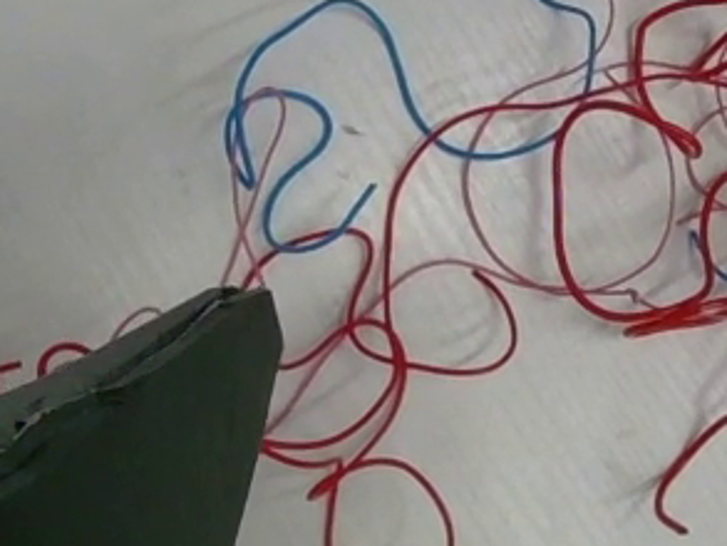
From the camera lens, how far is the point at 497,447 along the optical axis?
33.4 cm

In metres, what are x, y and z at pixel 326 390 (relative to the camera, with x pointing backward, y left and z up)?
(-0.327, 0.009, -0.034)

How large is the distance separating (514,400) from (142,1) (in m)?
0.160

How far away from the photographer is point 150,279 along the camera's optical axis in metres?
0.319

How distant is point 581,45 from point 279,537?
0.568ft

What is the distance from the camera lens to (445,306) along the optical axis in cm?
33.0

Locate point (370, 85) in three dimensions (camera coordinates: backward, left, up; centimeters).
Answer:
(-32.5, -0.3, 5.6)

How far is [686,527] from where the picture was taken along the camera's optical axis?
0.344 metres

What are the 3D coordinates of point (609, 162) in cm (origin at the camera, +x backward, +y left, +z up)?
(-33.6, -7.8, 3.5)

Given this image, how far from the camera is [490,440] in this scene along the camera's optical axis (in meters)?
0.334

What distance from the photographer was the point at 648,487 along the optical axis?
34.2 centimetres

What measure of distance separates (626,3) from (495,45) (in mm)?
47

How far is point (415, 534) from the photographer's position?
332 mm

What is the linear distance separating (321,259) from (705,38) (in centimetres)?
14.4

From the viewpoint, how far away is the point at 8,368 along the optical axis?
0.314 metres

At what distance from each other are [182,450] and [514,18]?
0.778ft

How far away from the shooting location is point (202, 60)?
31.8 centimetres

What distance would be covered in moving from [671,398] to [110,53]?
19.9cm
